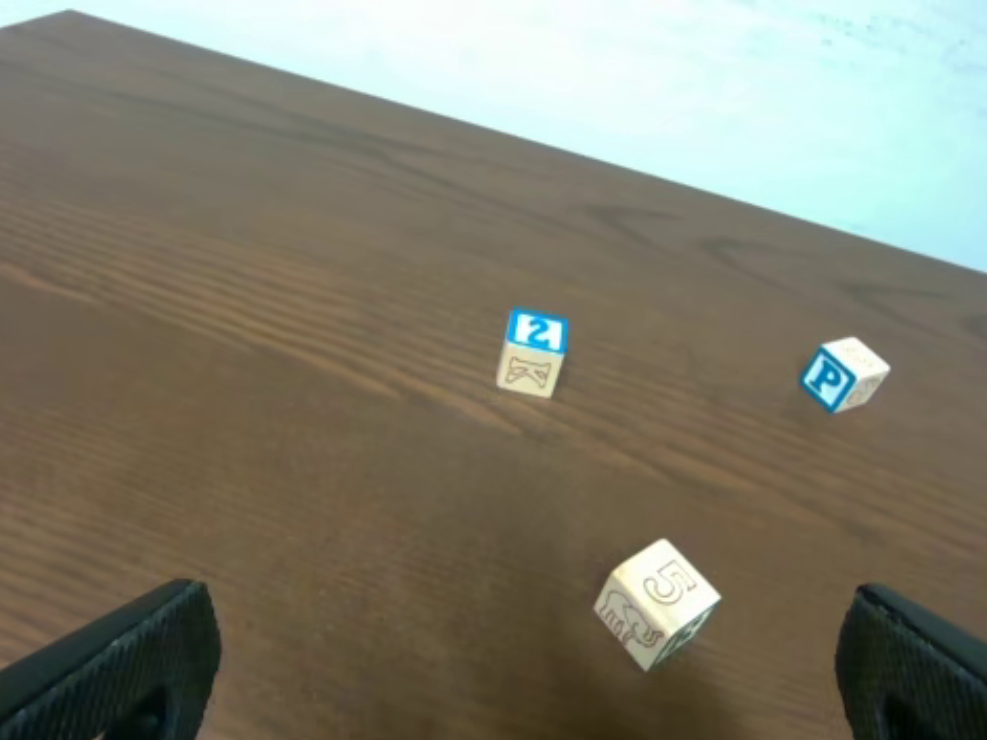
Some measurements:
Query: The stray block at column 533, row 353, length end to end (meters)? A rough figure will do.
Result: 0.04
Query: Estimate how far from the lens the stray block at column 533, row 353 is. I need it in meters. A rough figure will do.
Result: 0.33
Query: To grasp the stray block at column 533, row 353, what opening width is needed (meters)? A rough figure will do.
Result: 0.03
